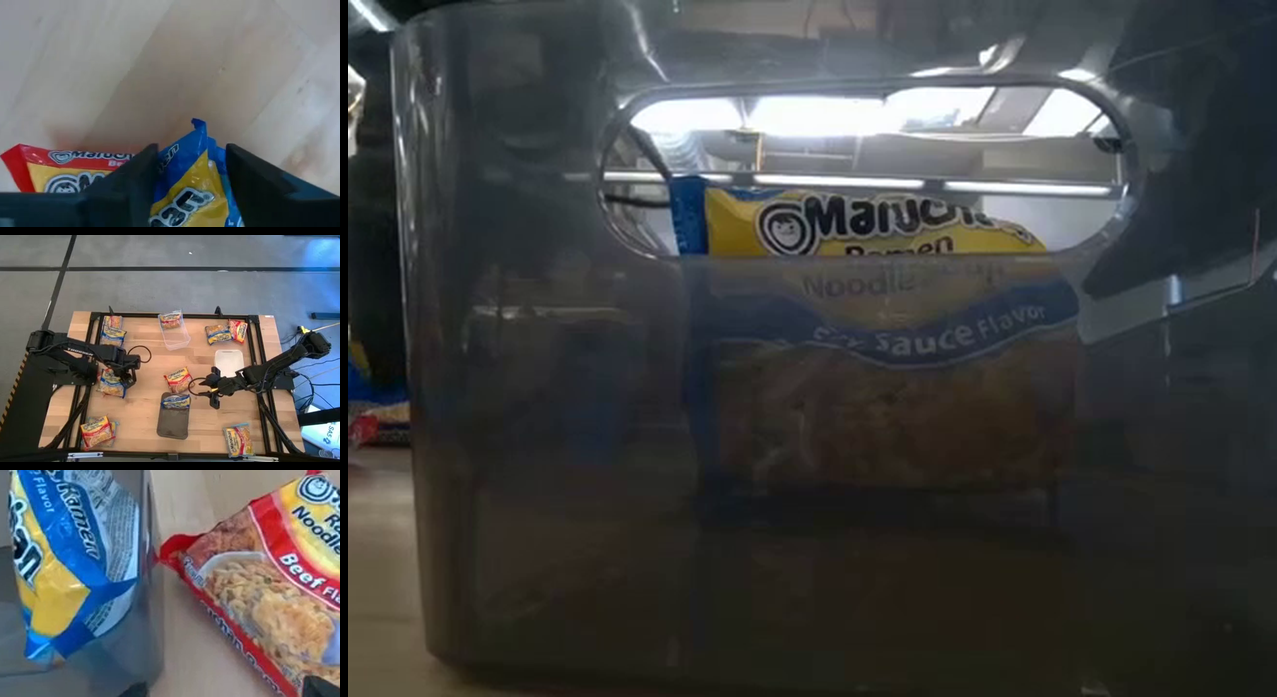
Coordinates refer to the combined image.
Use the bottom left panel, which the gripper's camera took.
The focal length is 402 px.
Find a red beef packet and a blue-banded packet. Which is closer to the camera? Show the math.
Red beef packet: pixel (330, 580), depth: about 20.2 cm
Blue-banded packet: pixel (63, 530), depth: about 14.3 cm
Comparison: 14.3 < 20.2
Closer to the camera: blue-banded packet
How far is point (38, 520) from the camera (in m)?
0.144
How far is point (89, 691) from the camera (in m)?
0.216
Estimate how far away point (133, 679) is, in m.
0.213
